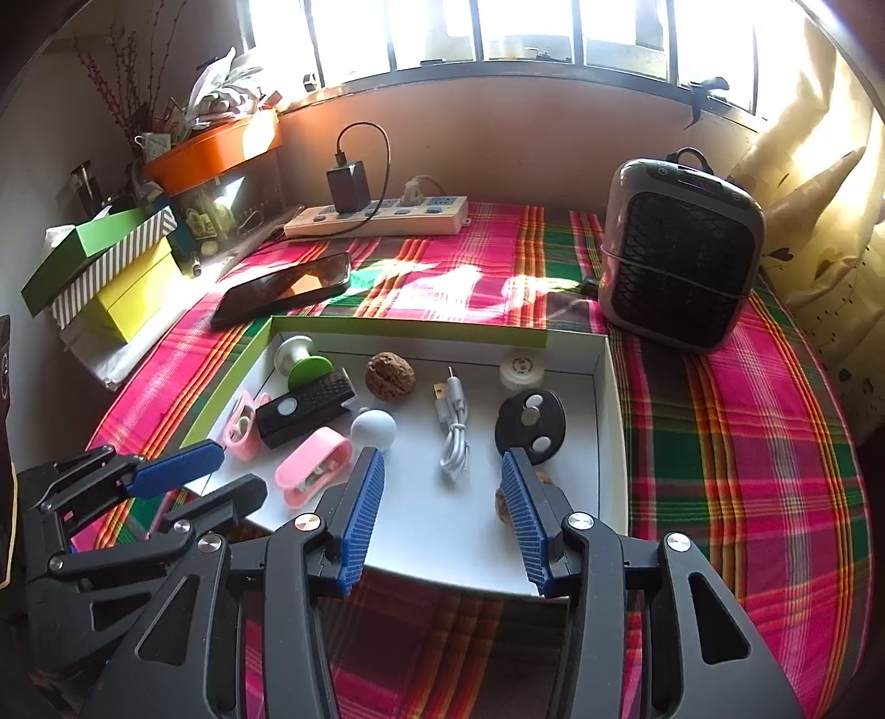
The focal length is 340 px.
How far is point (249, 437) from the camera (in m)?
0.186
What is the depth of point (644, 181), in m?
0.159
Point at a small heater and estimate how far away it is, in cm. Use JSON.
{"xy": [683, 233], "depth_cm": 16.1}
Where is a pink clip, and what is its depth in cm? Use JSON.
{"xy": [321, 458], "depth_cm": 16.6}
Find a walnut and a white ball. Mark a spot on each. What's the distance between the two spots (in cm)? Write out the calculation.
Walnut: pixel (388, 373), depth ≈ 20.0 cm
White ball: pixel (373, 428), depth ≈ 17.8 cm
Offset across the image ≈ 3.0 cm
Depth offset = 20.0 − 17.8 = 2.2 cm
Straight-line distance = √(offset across the image² + depth offset²) = √(3.0² + 2.2²) = 3.7 cm
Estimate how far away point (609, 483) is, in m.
0.146
